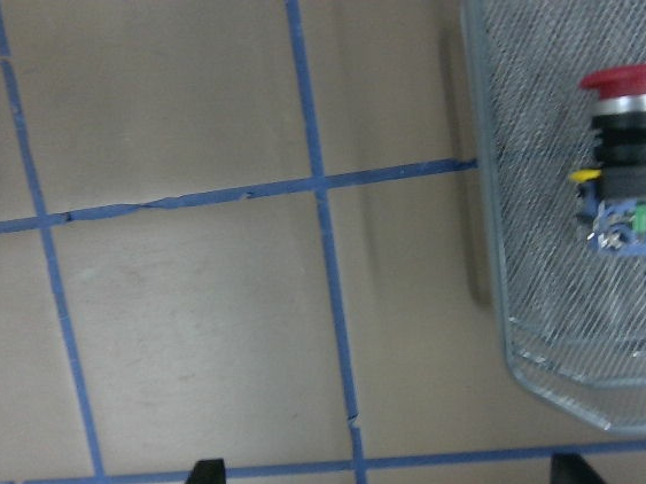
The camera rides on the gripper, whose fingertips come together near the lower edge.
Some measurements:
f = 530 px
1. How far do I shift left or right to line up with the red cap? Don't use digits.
five inches to the right
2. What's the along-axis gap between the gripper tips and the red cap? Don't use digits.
five inches
